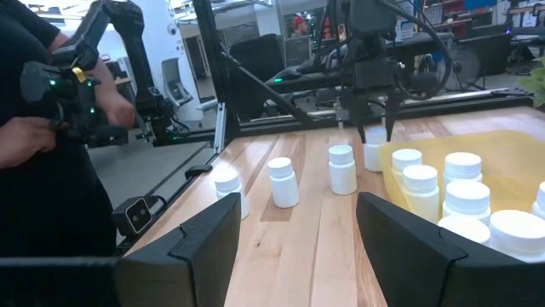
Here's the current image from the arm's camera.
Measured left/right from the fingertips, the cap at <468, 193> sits 17.6 centimeters right.
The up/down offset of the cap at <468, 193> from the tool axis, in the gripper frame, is 7.1 centimeters down.
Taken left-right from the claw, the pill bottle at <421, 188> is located 15.5 centimeters right.
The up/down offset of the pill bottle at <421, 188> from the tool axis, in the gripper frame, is 8.9 centimeters down.
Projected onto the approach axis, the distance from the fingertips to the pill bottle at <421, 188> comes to 18.2 centimeters.
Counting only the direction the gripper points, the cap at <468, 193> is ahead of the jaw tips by 13.9 centimeters.
